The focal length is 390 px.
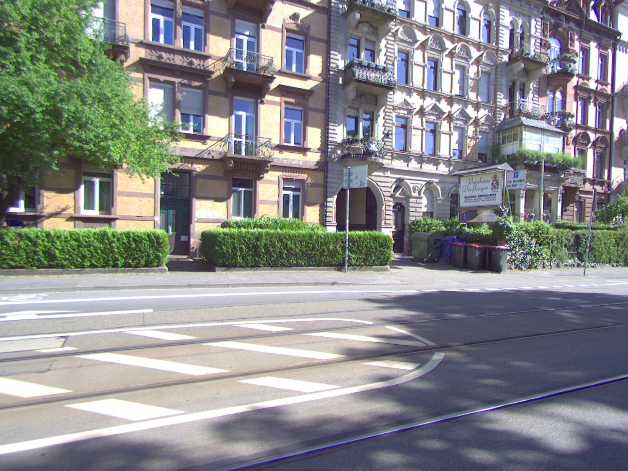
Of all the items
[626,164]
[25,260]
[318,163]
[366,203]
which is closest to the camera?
[25,260]

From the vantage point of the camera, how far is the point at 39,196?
14943 millimetres

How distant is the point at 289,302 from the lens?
7823 mm

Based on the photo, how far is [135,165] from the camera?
11.4 metres

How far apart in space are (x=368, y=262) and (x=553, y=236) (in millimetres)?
10595

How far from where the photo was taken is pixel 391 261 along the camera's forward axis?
1750 centimetres

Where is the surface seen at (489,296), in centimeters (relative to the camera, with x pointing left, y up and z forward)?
(-411, -139, 912)

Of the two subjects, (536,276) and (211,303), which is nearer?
(211,303)

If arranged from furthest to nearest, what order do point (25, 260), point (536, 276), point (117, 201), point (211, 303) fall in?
point (117, 201) → point (536, 276) → point (25, 260) → point (211, 303)

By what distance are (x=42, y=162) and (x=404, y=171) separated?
57.4 ft

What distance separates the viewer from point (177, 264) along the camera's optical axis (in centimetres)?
1366

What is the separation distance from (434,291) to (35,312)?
841 cm

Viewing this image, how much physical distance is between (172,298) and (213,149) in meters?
11.0

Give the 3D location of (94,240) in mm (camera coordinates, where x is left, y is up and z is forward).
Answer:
(6471, -129, 11309)

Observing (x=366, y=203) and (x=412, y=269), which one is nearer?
(x=412, y=269)

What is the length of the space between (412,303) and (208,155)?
12761 mm

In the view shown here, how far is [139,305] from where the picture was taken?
7.21m

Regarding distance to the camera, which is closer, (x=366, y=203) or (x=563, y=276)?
(x=563, y=276)

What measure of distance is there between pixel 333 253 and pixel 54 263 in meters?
8.81

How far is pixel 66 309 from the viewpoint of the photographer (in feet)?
22.6

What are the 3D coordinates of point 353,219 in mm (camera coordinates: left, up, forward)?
(-2549, 979, 24732)

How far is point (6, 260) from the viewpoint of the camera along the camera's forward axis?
1057cm

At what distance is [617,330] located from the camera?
6298 mm
